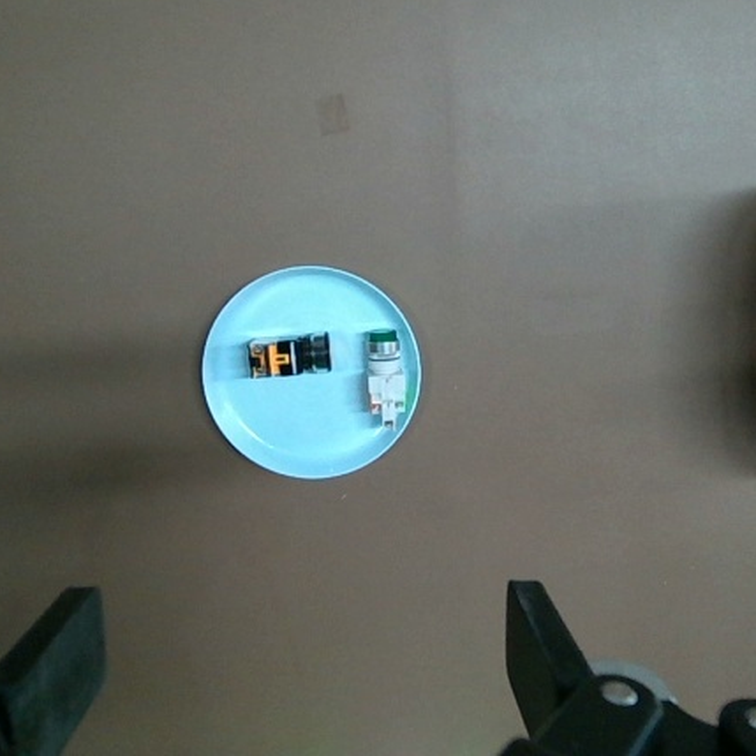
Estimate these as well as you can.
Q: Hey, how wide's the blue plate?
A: 18.5 cm
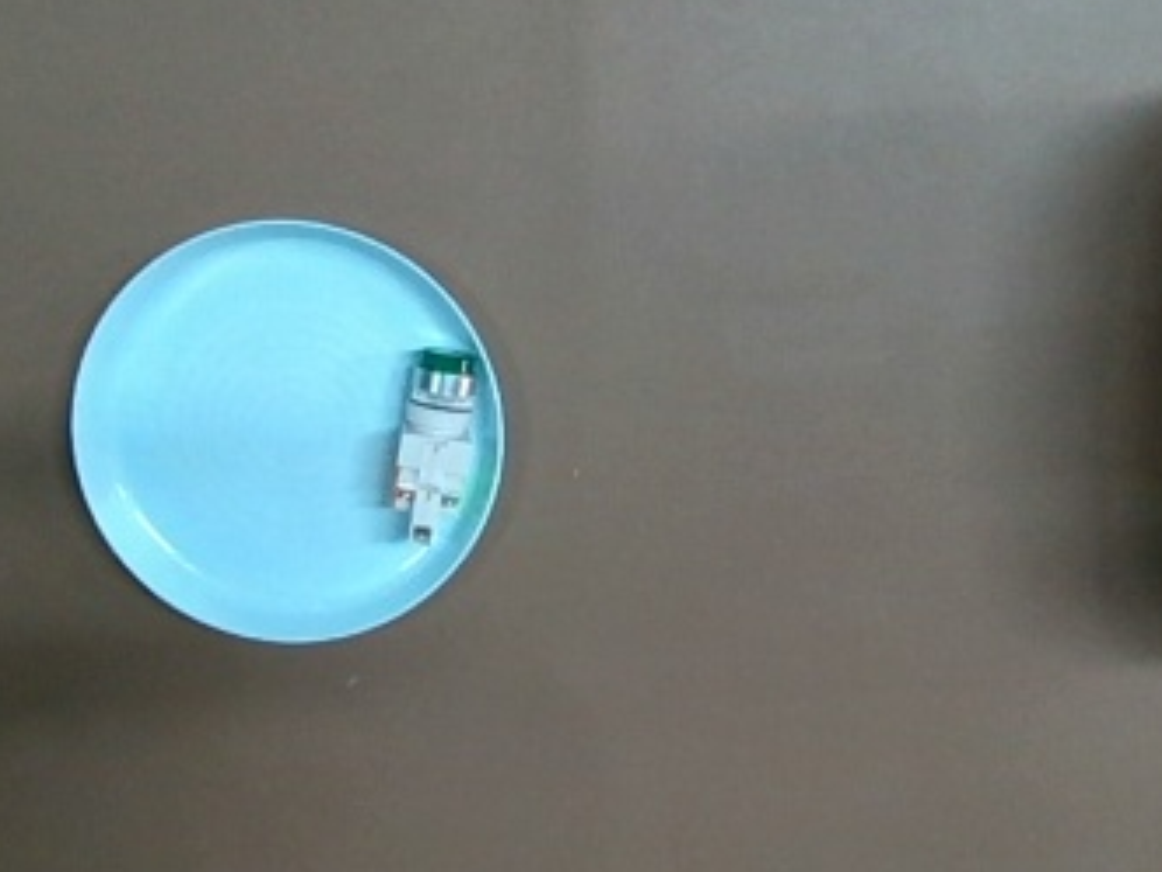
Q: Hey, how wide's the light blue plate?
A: 18.6 cm
